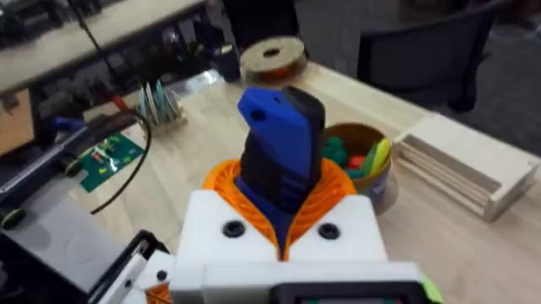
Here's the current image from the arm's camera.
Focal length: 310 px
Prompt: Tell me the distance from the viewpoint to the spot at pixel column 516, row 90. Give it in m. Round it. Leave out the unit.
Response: 1.78

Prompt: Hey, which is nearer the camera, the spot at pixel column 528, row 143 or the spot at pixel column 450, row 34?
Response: spot at pixel column 450, row 34

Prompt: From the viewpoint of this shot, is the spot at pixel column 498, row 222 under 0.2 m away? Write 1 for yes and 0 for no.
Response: 0

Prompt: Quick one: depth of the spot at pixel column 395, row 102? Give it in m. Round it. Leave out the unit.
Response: 0.73

